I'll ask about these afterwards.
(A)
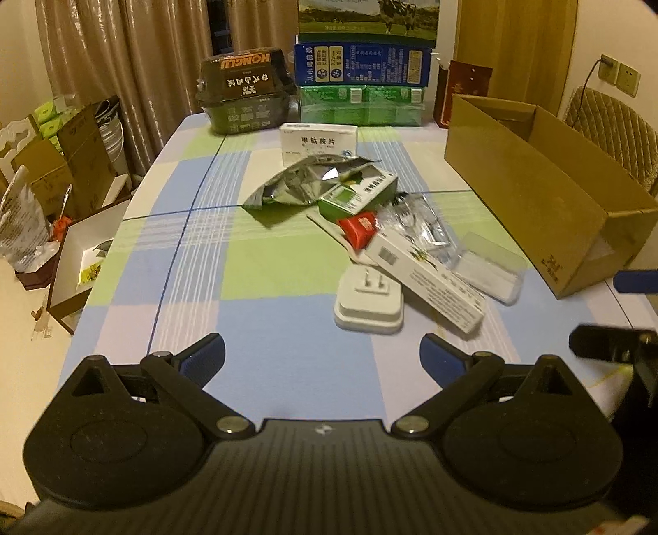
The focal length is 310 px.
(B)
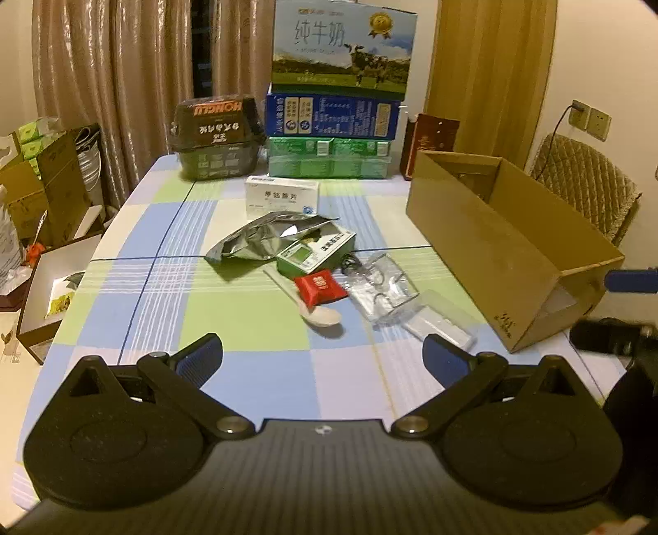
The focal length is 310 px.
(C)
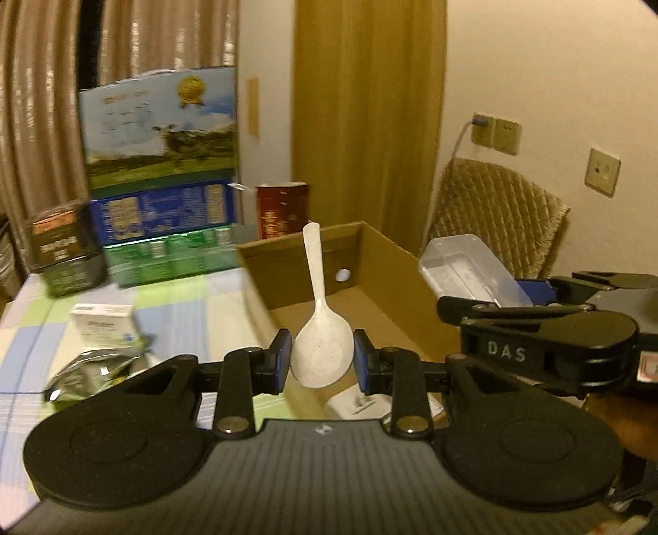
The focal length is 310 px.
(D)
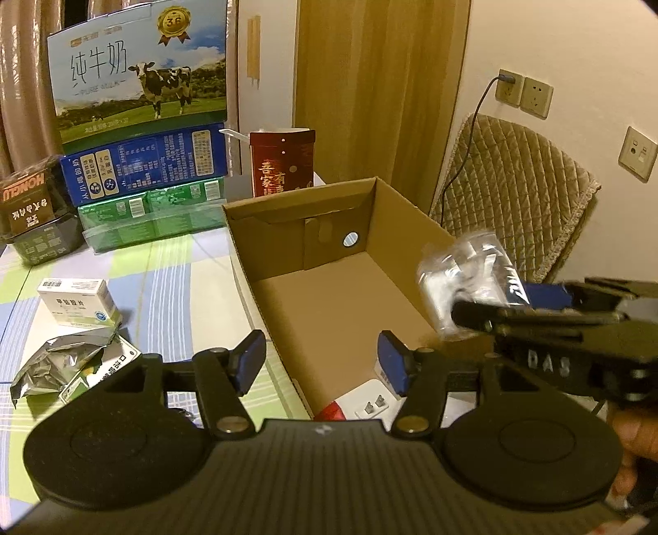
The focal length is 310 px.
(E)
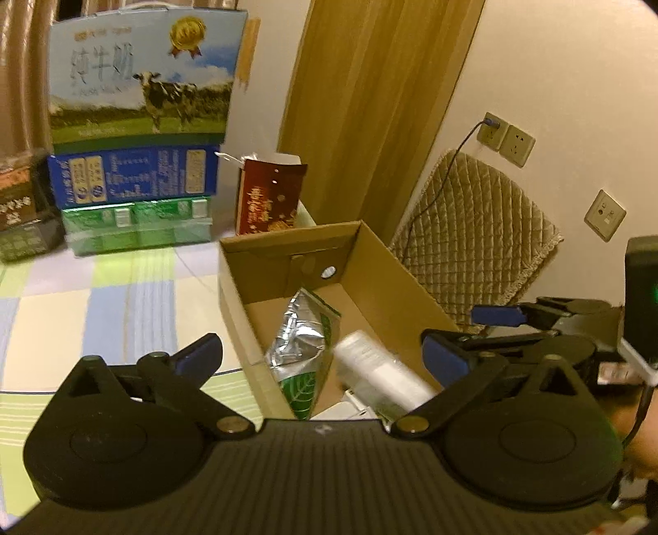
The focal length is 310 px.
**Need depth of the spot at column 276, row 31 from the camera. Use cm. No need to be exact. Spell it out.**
sixty-one centimetres

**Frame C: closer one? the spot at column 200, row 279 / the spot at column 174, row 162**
the spot at column 174, row 162

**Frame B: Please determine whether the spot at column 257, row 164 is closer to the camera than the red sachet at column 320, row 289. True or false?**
false

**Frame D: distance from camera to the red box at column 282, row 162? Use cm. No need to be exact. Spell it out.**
forty-five centimetres

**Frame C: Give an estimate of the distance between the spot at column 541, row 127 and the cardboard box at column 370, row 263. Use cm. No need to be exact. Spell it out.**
fifty-five centimetres

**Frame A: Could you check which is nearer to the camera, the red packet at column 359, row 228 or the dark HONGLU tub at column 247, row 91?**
the red packet

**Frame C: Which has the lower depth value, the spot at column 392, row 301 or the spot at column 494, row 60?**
the spot at column 392, row 301

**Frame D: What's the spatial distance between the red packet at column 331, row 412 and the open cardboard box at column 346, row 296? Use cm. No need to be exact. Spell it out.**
eighteen centimetres

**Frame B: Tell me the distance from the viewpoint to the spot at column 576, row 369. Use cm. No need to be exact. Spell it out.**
thirty centimetres

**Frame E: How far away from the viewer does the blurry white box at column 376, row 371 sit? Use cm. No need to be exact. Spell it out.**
thirty-four centimetres

